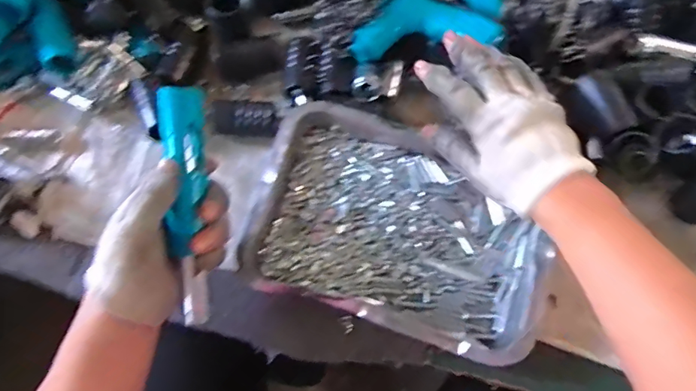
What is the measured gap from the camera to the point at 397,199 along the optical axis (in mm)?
429

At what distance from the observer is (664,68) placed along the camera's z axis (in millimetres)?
416

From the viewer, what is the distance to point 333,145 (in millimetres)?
445

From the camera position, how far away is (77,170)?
1.507 ft

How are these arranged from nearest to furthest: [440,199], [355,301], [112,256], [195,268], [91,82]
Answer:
[112,256]
[195,268]
[355,301]
[440,199]
[91,82]

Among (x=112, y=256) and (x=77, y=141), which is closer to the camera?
(x=112, y=256)

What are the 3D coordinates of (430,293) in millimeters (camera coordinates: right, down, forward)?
(72, 85, 403)

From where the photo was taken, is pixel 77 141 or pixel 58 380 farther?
pixel 77 141

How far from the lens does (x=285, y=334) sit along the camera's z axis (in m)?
0.413

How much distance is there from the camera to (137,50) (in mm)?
464

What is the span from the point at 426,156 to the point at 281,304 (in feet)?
0.623

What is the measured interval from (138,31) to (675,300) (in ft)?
1.691

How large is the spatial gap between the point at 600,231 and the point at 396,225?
0.166 m

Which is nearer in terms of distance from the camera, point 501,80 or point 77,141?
point 501,80

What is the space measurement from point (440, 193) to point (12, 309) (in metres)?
0.929

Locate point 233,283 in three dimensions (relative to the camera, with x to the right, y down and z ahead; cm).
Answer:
(-10.1, 7.8, 40.9)

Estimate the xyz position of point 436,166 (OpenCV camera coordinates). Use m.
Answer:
(0.083, -0.027, 0.434)

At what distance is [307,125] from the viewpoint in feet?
1.423

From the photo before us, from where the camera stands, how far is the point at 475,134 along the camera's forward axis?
34.5 centimetres

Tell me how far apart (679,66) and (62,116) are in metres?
0.592

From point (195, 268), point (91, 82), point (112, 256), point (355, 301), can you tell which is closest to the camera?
point (112, 256)

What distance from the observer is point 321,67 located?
1.504 feet

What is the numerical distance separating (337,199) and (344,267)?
0.207ft
